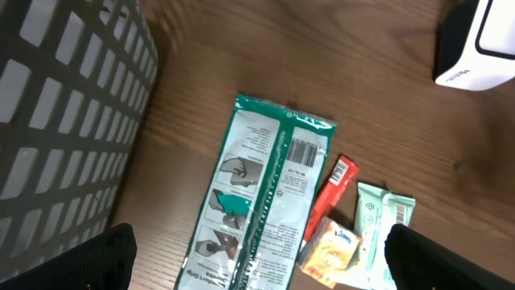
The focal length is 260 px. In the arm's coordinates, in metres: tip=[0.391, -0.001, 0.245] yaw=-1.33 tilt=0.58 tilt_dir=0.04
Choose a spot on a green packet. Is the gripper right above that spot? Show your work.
Green packet: at (257, 200)
Going straight down, the gripper lands at: (233, 192)
Gap right in the image ≈ 0.030 m
Gap up in the image ≈ -0.012 m
Image right, in the arm's axes = (cos(yaw), sin(yaw)) = (cos(-1.33), sin(-1.33)) = (0.238, -0.971)
Image up, in the arm's axes = (-sin(yaw), cos(yaw)) = (0.971, 0.238)
Move = gap right × image right + gap up × image up = 0.030 × (0.238, -0.971) + (-0.012) × (0.971, 0.238) = (-0.005, -0.032) m
New position = tip + move = (0.391, -0.001) + (-0.005, -0.032) = (0.386, -0.033) m
Length of the move = √((-0.005)² + (-0.032)²) = 0.032 m
Lined up (within 0.02 m)? 0.032 ≥ 0.02, so no
